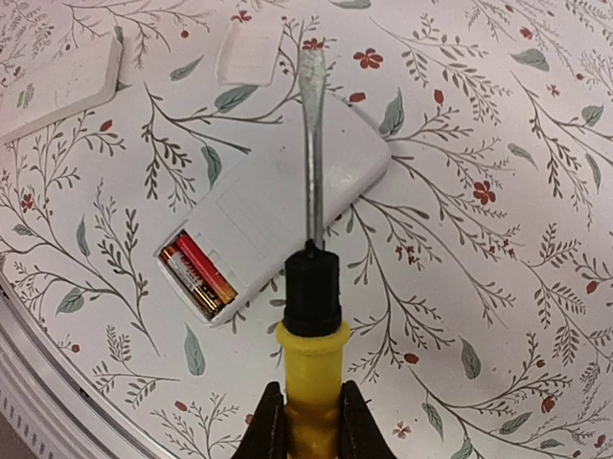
I want to know how far the spot at pixel (510, 68) is from the camera. Round it. Say it as you would aloud.
Seventeen centimetres
What's the 3D distance the spot at pixel (184, 233) to the spot at pixel (361, 361)? Round it. Say it as you would aloud.
Eleven centimetres
How far off is the spot at pixel (91, 234) from whoever took this picture? Round it. Say it as you would aloud.
Eighteen centimetres
